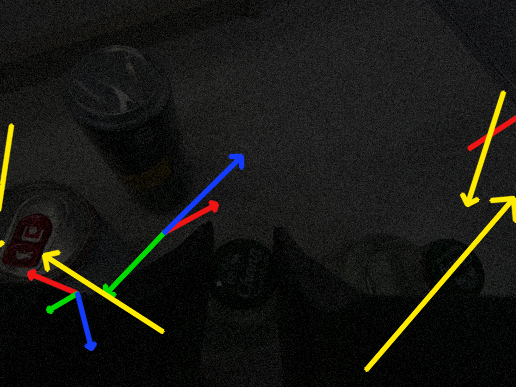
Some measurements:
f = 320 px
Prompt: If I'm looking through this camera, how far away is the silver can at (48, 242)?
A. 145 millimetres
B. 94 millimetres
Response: A

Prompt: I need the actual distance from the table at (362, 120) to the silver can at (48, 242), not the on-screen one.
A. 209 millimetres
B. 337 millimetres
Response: B

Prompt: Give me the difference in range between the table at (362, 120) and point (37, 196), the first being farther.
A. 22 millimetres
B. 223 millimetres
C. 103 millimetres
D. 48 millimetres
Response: B

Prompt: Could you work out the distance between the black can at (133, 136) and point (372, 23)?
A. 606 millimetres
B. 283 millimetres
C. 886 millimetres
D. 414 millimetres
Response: D

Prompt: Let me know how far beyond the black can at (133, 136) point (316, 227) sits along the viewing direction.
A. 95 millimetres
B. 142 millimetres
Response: B

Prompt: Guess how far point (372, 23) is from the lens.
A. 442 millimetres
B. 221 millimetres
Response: A

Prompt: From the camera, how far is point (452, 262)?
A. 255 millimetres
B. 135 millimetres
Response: B

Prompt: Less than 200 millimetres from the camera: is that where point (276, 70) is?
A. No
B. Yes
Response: A

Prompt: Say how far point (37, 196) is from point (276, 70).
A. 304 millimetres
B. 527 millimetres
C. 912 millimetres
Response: A

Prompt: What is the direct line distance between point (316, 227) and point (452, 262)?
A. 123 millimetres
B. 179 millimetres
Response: B

